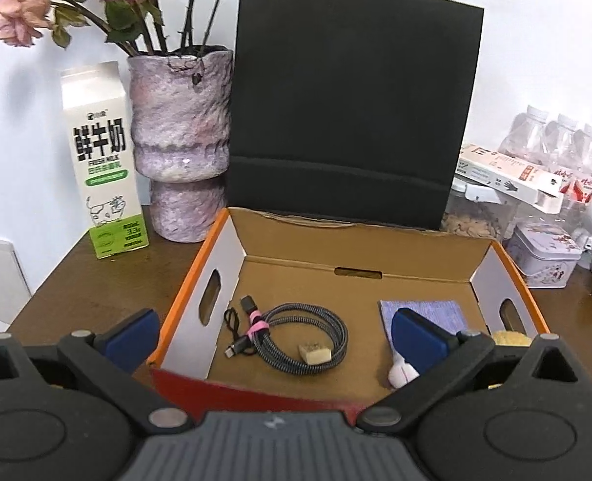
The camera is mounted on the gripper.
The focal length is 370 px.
**Question:** Depth estimate for the point at (369, 310), please. (in mm) Number only.
**Answer:** 391

**Question:** Depth estimate for the point at (154, 272), please. (in mm) Number only.
**Answer:** 411

**Question:** Depth estimate for the point at (51, 162), please. (in mm) Number only.
**Answer:** 537

**Question:** Depth estimate for the point at (272, 131), please. (in mm) Number only.
**Answer:** 378

**Question:** Depth estimate for the point at (116, 7), please. (in mm) Number only.
**Answer:** 295

